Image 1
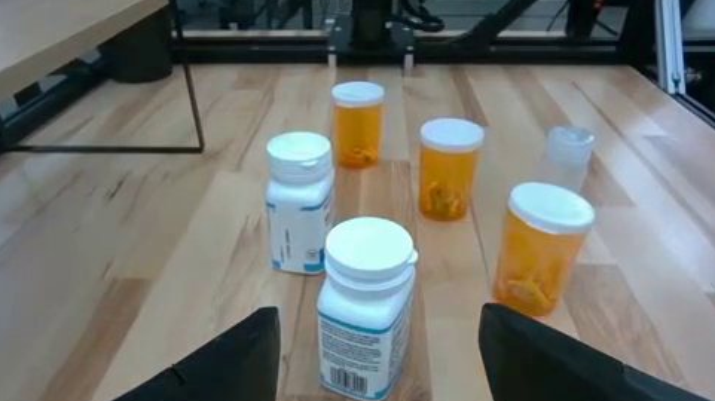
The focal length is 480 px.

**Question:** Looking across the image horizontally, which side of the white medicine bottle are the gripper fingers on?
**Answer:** Left.

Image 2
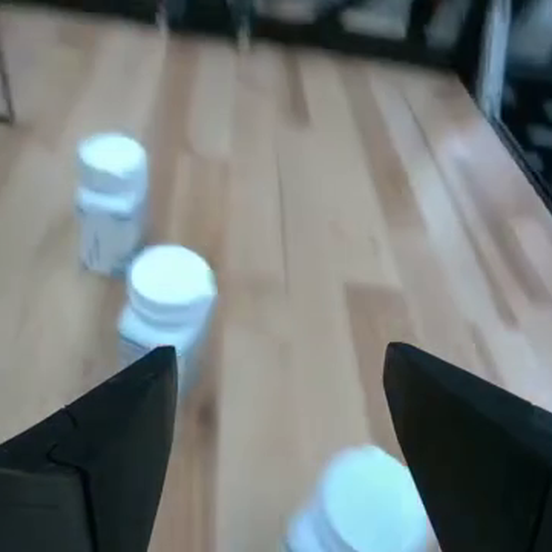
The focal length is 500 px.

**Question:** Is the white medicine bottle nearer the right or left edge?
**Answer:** Left.

